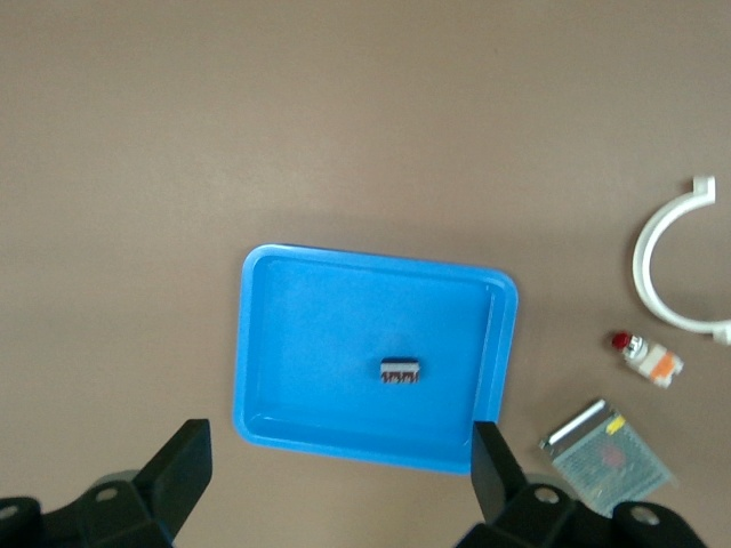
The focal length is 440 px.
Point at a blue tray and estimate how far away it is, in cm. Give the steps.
Location: (326, 313)
Edges: (237, 343), (505, 375)
Size in pixels = sqrt((505 - 237)**2 + (375 - 343)**2) = 270 px
True size ~ 33.2 cm
Distance = focal length * true size / size in pixels = 440 * 33.2 / 270 = 54.1 cm
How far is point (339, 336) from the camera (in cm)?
57.3
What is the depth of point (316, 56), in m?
0.526
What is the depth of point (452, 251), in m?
0.550
